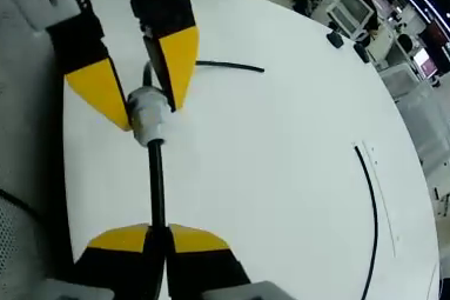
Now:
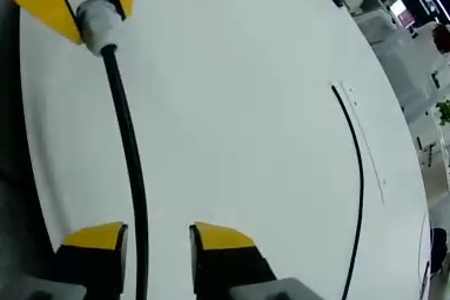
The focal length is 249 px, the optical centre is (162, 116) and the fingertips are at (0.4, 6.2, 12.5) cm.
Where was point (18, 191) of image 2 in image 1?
[41, 224]
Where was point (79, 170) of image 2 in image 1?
[112, 222]
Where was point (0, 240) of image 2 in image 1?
[16, 262]
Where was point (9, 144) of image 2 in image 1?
[43, 185]
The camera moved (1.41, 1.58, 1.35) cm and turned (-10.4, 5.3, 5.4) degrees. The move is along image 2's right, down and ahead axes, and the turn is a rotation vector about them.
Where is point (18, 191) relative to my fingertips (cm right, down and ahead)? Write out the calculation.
Same point in image 1: (41, 224)
Lens distortion: too large to triangulate
Estimated depth ≈ 17.3 cm
Right of the camera ≈ -11.8 cm
Down from the camera ≈ 6.1 cm
Offset = (right, down, depth) − fingertips = (-11.8, 6.1, 17.3) − (0.4, 6.2, 12.5) = (-12.2, -0.1, 4.8) cm
Would closing now pinch that exact spot? no
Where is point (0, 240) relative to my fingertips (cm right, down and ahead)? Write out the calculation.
Same point in image 1: (16, 262)
Lens distortion: too large to triangulate
Estimated depth ≈ 13.1 cm
Right of the camera ≈ -11.3 cm
Down from the camera ≈ 8.7 cm
Offset = (right, down, depth) − fingertips = (-11.3, 8.7, 13.1) − (0.4, 6.2, 12.5) = (-11.7, 2.5, 0.6) cm
Would closing now pinch that exact spot? no
